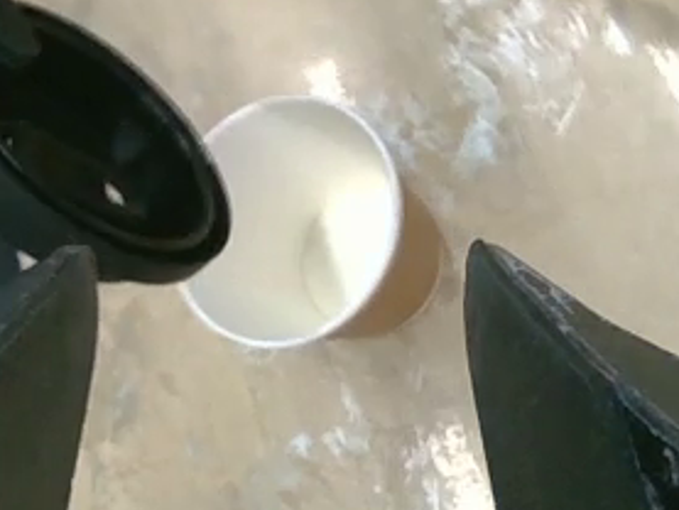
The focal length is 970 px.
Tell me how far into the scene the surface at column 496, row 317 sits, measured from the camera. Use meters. 0.130 m
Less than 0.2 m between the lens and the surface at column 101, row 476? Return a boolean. false
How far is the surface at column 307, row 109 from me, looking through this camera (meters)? 0.339 m
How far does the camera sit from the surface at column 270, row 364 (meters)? 0.424 m
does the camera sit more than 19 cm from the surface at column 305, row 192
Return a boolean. true
